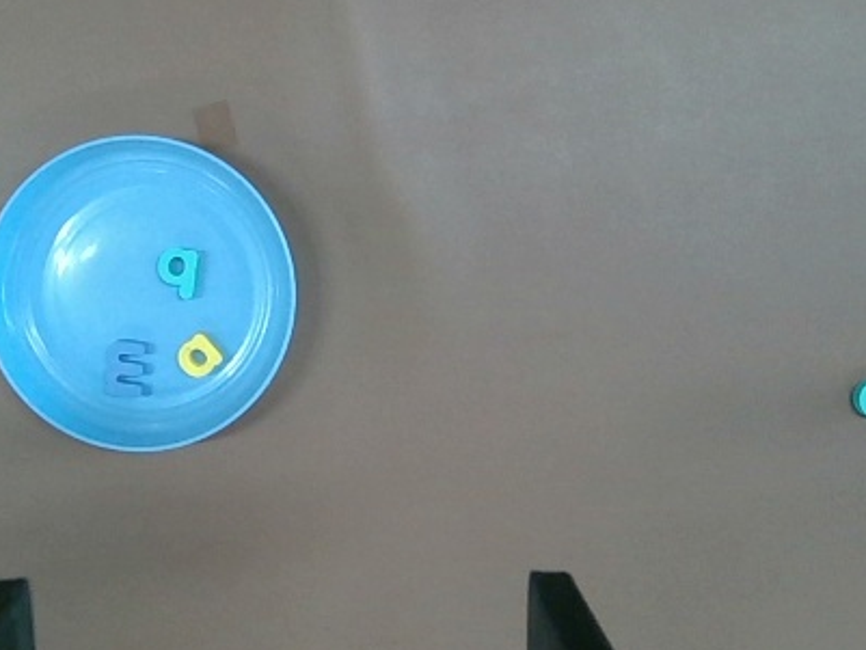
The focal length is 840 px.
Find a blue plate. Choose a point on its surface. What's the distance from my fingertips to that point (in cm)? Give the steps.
Where the fingertips would meet: pixel (284, 591), depth ≈ 16.4 cm
Blue plate: pixel (137, 275), depth ≈ 54.0 cm
Ahead = object depth - fingertip depth = 54.0 - 16.4 = 37.6 cm
Right of the fingertips ≈ -11.9 cm
Down from the fingertips ≈ -6.2 cm
Distance = sqrt(ahead^2 + right^2 + down^2) = sqrt(37.6^2 + (-11.9)^2 + (-6.2)^2) = 39.9 cm
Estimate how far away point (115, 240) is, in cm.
53.9
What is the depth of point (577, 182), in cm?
53.7
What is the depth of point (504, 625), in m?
0.55
